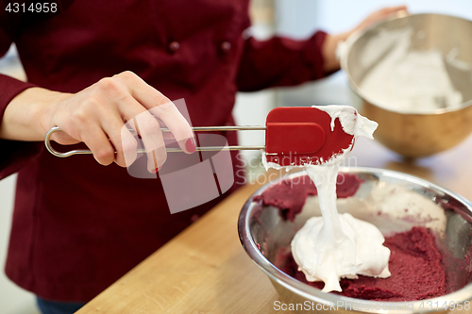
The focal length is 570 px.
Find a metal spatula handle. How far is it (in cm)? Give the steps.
Position in the image: (169, 150)
Edge pixels: (46, 146), (263, 129)
Size in the image = sqrt((263 - 46)^2 + (146 - 129)^2) = 218 px
True size: about 18.3 cm
Depth = focal length * true size / size in the image = 570 * 18.3 / 218 = 47.8 cm
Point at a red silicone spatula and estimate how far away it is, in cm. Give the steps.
Position in the image: (280, 138)
Edge pixels: (45, 143), (351, 135)
Size in the image = sqrt((351 - 45)^2 + (143 - 135)^2) = 306 px
True size: about 26.2 cm
Depth = focal length * true size / size in the image = 570 * 26.2 / 306 = 48.8 cm
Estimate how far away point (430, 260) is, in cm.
53.7
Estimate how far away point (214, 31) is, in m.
0.68
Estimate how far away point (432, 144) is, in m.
0.69
